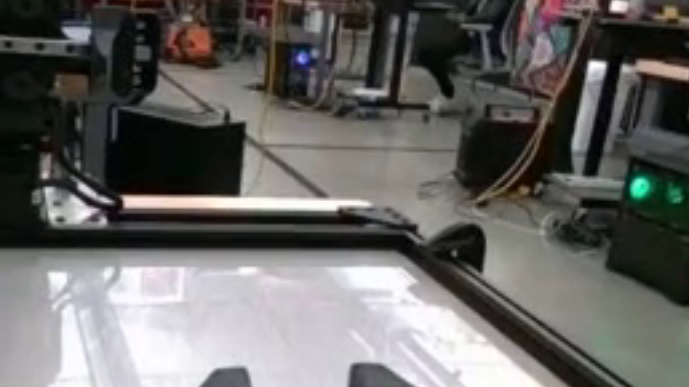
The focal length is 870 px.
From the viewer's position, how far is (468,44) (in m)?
4.987

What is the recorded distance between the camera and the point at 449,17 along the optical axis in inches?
188.21

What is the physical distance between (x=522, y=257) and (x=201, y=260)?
2739mm

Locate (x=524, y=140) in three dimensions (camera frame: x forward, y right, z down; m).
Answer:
(4.156, 0.799, -0.231)

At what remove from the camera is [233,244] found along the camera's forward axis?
0.822m

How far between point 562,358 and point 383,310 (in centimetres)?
14.5

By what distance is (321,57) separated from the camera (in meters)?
4.911

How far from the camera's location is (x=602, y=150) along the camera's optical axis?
153.23 inches

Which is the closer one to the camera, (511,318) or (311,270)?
(511,318)

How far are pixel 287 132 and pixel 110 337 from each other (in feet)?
13.728

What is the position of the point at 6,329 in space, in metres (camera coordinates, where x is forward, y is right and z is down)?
(0.567, -0.234, 0.094)

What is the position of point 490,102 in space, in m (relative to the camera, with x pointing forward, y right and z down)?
(4.525, 0.698, -0.438)

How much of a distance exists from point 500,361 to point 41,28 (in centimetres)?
39.6

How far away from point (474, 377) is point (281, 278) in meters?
0.214

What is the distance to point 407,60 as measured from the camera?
510.5 centimetres

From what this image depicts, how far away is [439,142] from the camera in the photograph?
5.014 meters

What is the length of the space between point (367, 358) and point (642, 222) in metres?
2.853

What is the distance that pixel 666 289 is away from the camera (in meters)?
3.155

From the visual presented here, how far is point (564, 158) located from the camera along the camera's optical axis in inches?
159.28

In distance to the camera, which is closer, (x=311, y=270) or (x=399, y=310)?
(x=399, y=310)
